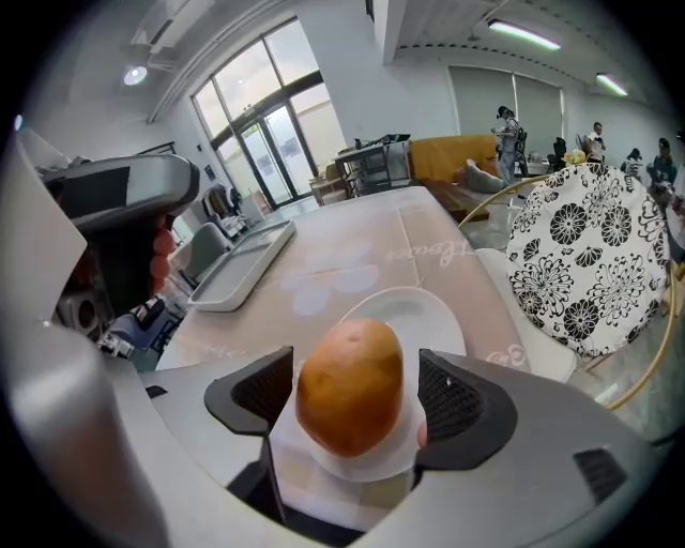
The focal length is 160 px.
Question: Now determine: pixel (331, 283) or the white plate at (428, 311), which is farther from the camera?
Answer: pixel (331, 283)

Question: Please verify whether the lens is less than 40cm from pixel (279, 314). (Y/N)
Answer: Y

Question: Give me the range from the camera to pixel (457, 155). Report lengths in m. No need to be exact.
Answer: 2.39m

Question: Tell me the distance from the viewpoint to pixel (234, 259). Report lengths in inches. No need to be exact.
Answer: 16in

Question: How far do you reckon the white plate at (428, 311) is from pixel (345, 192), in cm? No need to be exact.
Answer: 268cm

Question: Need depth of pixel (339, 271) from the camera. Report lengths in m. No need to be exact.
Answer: 0.25m

